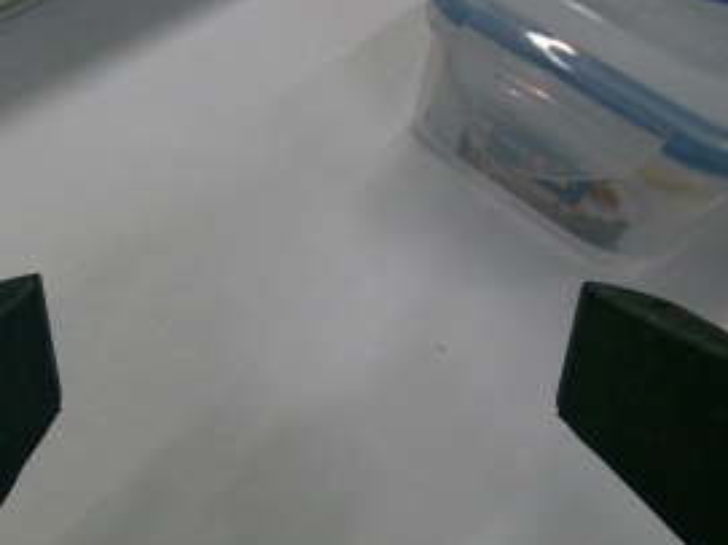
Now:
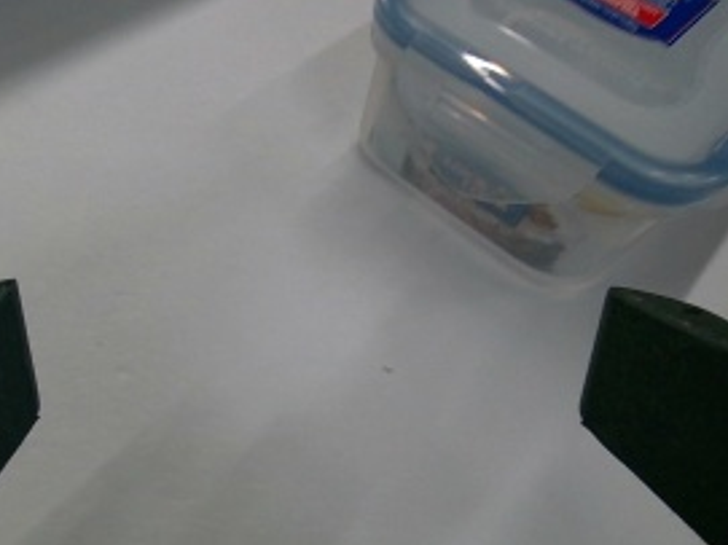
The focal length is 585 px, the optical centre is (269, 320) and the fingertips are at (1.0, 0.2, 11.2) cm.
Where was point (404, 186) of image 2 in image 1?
[460, 165]
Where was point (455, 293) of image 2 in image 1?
[511, 273]
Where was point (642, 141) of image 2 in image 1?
[714, 112]
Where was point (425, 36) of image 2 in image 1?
[481, 12]
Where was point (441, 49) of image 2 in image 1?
[498, 25]
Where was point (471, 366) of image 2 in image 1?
[526, 346]
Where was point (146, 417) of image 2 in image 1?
[203, 393]
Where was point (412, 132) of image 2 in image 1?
[468, 111]
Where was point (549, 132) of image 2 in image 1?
[611, 107]
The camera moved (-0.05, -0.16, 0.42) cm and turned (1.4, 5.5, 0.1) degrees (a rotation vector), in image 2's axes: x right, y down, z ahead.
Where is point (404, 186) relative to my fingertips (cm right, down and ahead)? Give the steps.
In image 1: (460, 165)
Lens distortion: small
With the camera's turn undone = (460, 165) rotated by (-1.4, -5.5, -0.1) degrees = (398, 184)
Shift in x = 398 - 404 = -6 px, too small to triangulate
Depth by eye: about 17.5 cm
Right of the camera = (x - centre x) * depth / focal length = (404 - 269) * 17.5 / 585 = 4.0 cm
Down from the camera = (y - centre y) * depth / focal length = (186 - 320) * 17.5 / 585 = -4.0 cm
From the fingertips = (right, down, depth) - fingertips = (4.0, -4.0, 17.5) - (1.0, 0.2, 11.2) = (3.0, -4.2, 6.3) cm
Between the fingers? no
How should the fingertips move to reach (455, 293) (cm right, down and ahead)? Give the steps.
In image 1: (511, 273)
Lens distortion: small
With the camera's turn undone = (511, 273) rotated by (-1.4, -5.5, -0.1) degrees = (447, 288)
Shift in x = 447 - 455 = -8 px, too small to triangulate
Depth by eye: about 15.9 cm
Right of the camera = (x - centre x) * depth / focal length = (455 - 269) * 15.9 / 585 = 5.1 cm
Down from the camera = (y - centre y) * depth / focal length = (293 - 320) * 15.9 / 585 = -0.7 cm
From the fingertips = (right, down, depth) - fingertips = (5.1, -0.7, 15.9) - (1.0, 0.2, 11.2) = (4.1, -0.9, 4.7) cm
Between the fingers? no
